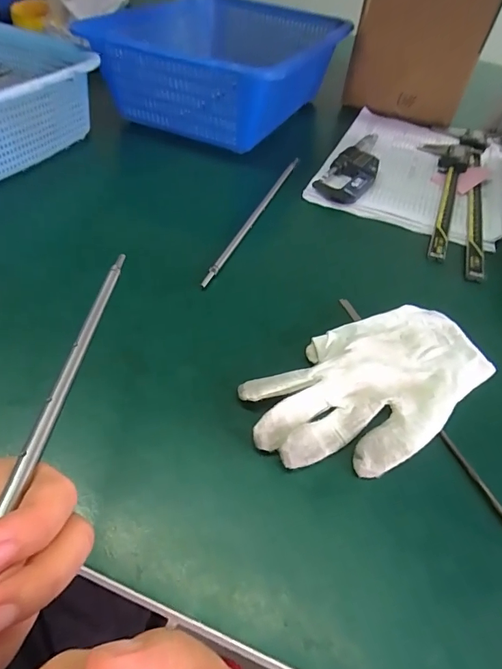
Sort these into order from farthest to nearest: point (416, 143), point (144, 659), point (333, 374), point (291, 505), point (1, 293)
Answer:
point (416, 143)
point (1, 293)
point (333, 374)
point (291, 505)
point (144, 659)

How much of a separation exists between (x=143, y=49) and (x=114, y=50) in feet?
0.134

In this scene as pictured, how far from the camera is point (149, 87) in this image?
50.0 centimetres

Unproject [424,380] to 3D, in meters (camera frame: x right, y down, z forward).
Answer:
(0.124, 0.033, 0.301)

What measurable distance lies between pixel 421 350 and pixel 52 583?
265mm

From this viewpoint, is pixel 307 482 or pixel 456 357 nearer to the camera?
pixel 307 482

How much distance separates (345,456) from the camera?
0.261m

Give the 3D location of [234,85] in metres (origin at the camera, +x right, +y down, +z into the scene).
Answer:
(-0.017, -0.263, 0.446)

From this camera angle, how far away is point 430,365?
1.005 ft

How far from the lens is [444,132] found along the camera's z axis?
63.4 centimetres

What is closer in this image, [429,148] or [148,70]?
[148,70]

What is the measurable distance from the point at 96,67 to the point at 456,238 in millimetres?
438

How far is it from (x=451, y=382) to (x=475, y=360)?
0.098 ft

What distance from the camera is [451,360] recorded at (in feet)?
1.007

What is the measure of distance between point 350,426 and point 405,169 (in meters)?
0.398

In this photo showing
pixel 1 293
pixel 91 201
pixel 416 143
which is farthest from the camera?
pixel 416 143

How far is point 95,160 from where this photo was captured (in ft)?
1.784

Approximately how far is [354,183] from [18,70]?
0.419 m

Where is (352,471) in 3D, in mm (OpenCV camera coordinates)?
(62, 83, 256)

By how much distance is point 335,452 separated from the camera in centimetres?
26.2

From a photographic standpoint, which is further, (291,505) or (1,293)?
(1,293)

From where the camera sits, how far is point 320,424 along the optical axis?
0.879ft

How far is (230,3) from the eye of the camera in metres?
0.591
